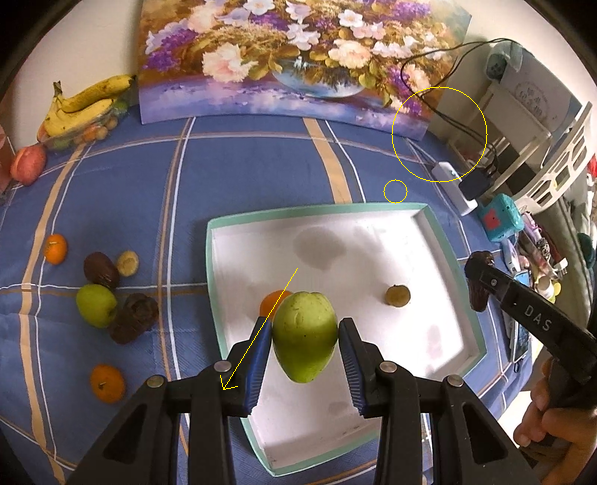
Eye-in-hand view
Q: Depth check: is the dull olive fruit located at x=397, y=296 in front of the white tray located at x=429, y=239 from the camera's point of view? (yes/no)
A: Yes
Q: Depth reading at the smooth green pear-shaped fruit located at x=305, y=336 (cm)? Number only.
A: 10.8
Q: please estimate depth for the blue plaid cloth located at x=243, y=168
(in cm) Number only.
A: 26.5
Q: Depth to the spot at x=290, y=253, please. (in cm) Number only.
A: 23.3
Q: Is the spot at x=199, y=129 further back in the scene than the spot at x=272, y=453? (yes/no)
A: Yes
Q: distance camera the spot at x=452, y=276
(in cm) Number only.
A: 26.4
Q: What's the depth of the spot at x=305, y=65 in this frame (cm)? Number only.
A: 27.1
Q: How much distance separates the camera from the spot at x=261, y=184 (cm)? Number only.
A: 26.0
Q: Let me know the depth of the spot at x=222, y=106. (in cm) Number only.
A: 29.9
